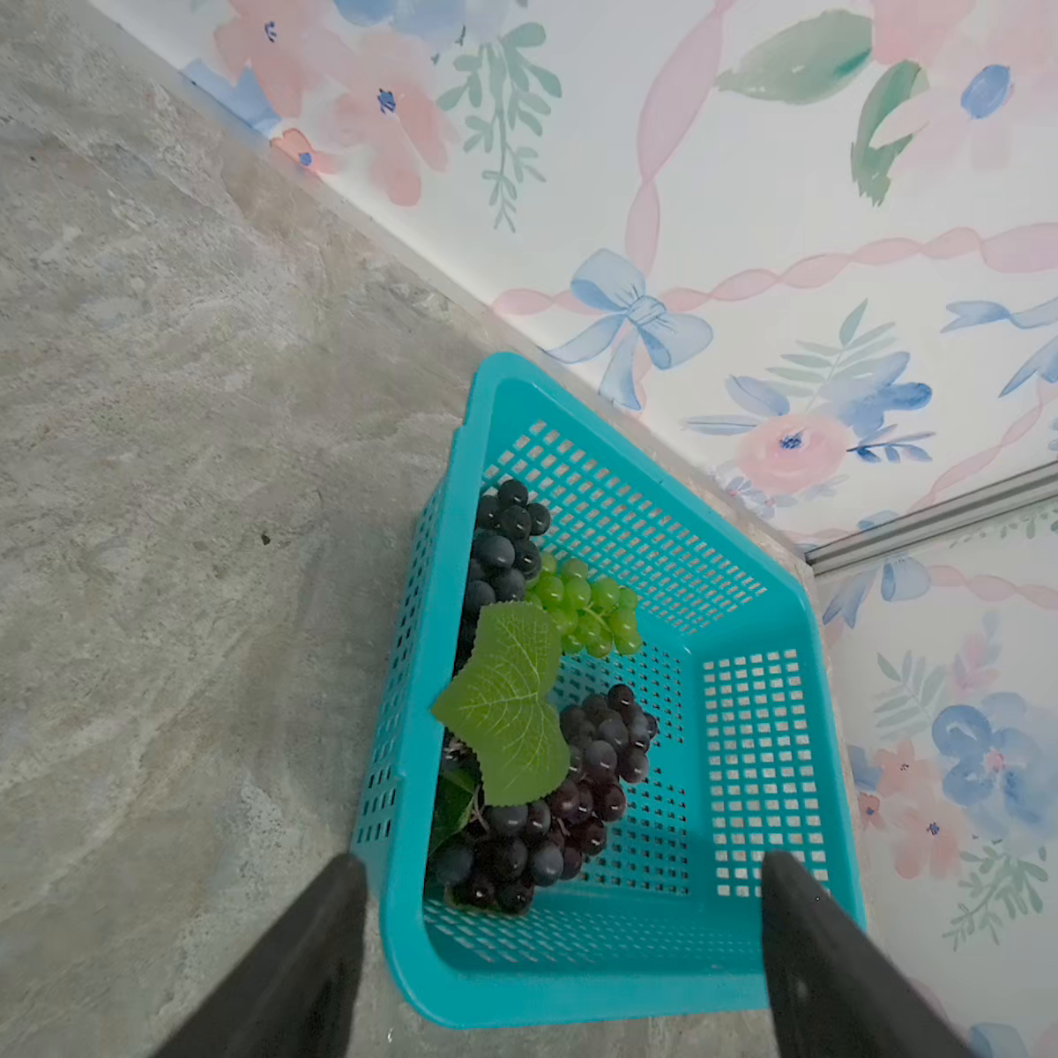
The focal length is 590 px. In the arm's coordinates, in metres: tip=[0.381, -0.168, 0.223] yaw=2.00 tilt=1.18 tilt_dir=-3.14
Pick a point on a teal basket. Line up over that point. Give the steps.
Teal basket: at (617, 972)
Spot straight below the gripper: (175, 898)
Error right in the image ≈ 0.136 m
Error up in the image ≈ -0.024 m
Image right, in the arm's axes = (cos(yaw), sin(yaw)) = (cos(2.00), sin(2.00)) = (-0.416, 0.909)
Image up, in the arm's axes = (-sin(yaw), cos(yaw)) = (-0.909, -0.416)
Move = error right × image right + error up × image up = 0.136 × (-0.416, 0.909) + (-0.024) × (-0.909, -0.416) = (-0.035, 0.134) m
New position = tip + move = (0.381, -0.168) + (-0.035, 0.134) = (0.346, -0.034) m
Length of the move = √((-0.035)² + 0.134²) = 0.138 m
Lined up already (within 0.02 m)? 0.138 ≥ 0.02, so no
